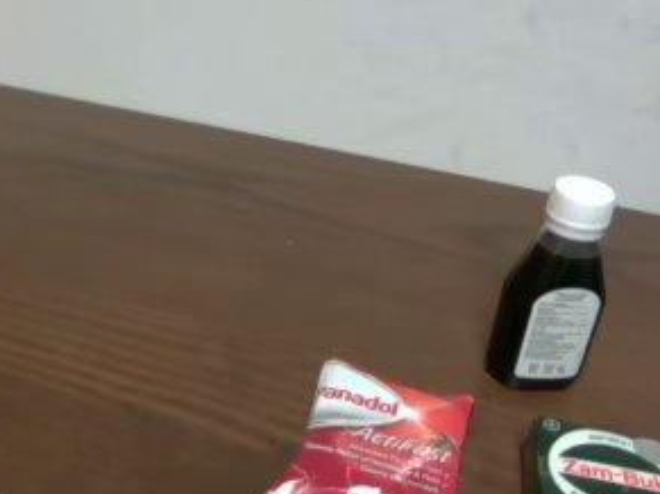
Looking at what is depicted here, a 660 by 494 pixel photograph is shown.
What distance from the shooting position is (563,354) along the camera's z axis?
0.369 meters

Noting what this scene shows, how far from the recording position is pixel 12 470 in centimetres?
31.0

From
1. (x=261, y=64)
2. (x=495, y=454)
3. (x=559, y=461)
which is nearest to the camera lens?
(x=559, y=461)

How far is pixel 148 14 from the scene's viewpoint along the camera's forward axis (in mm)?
629

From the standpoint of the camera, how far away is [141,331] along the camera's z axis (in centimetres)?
40.0

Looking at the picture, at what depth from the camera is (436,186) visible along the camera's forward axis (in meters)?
0.598

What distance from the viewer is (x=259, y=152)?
0.625 m

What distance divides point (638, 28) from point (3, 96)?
0.545 metres

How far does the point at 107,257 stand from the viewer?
461mm

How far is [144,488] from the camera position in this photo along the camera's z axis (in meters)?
0.307

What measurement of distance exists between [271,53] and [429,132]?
0.482ft

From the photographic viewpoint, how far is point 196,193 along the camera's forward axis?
1.794 ft

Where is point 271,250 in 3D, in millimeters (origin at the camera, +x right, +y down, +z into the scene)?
(-39, 2, 487)

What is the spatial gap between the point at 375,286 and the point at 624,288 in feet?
0.557

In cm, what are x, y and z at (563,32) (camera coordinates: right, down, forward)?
(17.3, -15.8, 54.3)

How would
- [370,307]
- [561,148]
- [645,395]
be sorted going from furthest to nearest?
1. [561,148]
2. [370,307]
3. [645,395]

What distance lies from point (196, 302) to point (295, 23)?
0.905ft

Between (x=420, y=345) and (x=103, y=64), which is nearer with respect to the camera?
(x=420, y=345)

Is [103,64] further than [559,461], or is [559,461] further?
[103,64]

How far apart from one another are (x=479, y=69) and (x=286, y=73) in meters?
0.159

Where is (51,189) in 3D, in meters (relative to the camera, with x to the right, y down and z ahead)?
(-0.200, -0.041, 0.532)

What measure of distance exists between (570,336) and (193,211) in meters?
0.276

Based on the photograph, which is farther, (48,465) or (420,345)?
(420,345)
